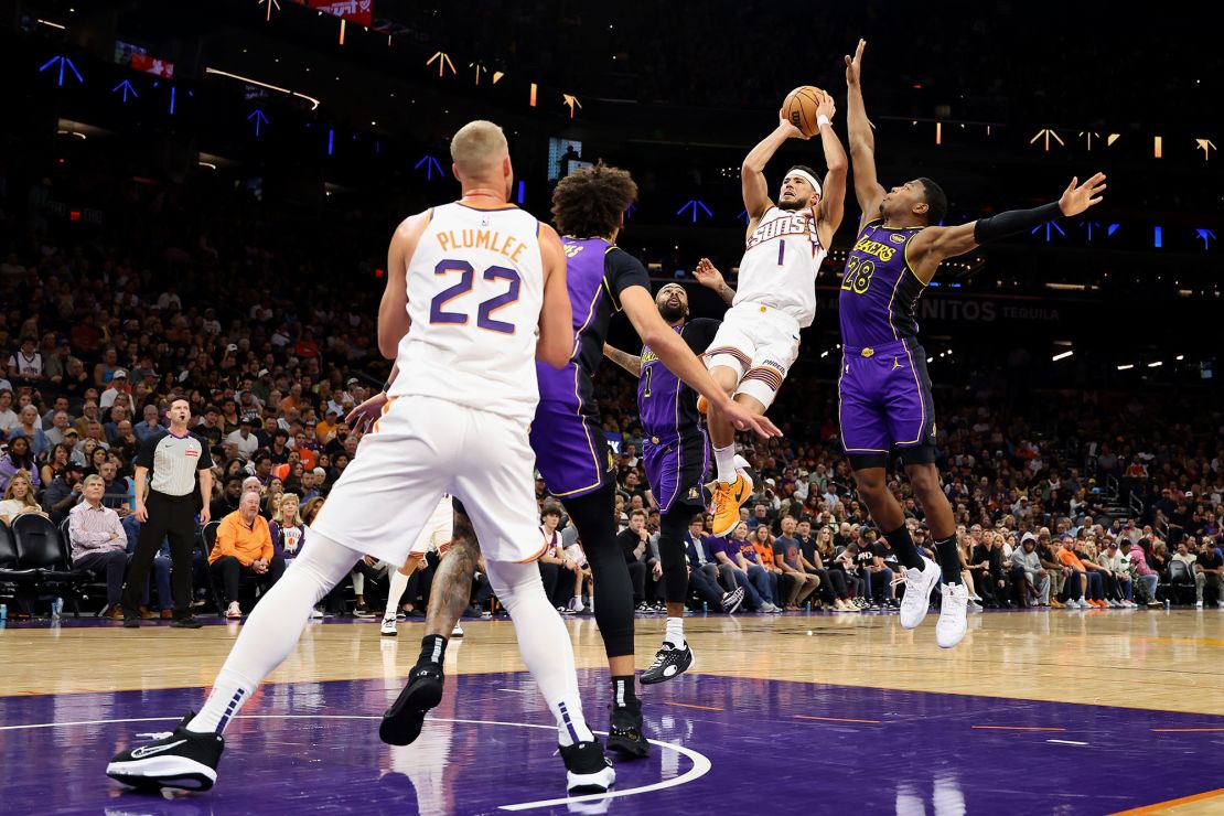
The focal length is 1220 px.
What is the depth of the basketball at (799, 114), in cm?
723.8
